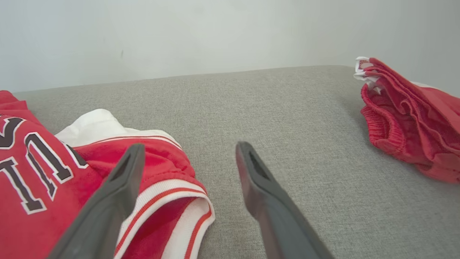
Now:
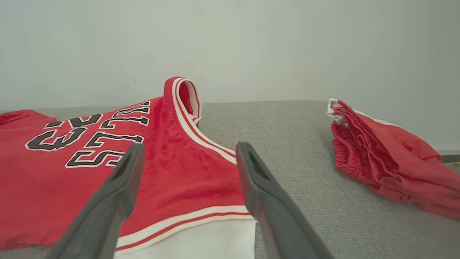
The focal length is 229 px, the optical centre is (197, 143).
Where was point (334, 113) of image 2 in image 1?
[366, 74]
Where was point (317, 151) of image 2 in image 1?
[344, 124]
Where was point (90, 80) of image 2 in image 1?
[70, 57]
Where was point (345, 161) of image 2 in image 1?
[382, 135]
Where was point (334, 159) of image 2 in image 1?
[367, 133]
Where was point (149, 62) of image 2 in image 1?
[135, 30]
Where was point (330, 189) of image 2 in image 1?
[366, 172]
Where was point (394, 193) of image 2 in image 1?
[451, 174]
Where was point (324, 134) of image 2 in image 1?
[349, 102]
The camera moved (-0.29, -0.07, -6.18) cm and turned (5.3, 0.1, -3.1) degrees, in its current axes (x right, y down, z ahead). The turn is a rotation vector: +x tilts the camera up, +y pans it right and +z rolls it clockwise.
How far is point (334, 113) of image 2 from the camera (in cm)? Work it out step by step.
In image 1: (366, 74)
Lens distortion: small
Without the rotation = (366, 74) rotated by (-5.3, -0.1, 3.1) degrees = (365, 106)
Disparity in x = 365 - 334 = 31 px
Pixels from centre = 365 - 197 = 168 px
Depth = (focal length * move right - pixels from centre * move ahead) / disparity = (229 * (-0.29) - 168 * (-6.18)) / 31 = (-66.41 - (-1038.24)) / 31 = 971.83 / 31 = 31.3 cm
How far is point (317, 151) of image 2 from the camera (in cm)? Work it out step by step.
In image 1: (344, 124)
Lens distortion: small
Without the rotation = (344, 124) rotated by (-5.3, -0.1, 3.1) degrees = (343, 153)
Disparity in x = 343 - 317 = 26 px
Pixels from centre = 343 - 197 = 146 px
Depth = (focal length * move right - pixels from centre * move ahead) / disparity = (229 * (-0.29) - 146 * (-6.18)) / 26 = (-66.41 - (-902.28)) / 26 = 835.87 / 26 = 32.1 cm
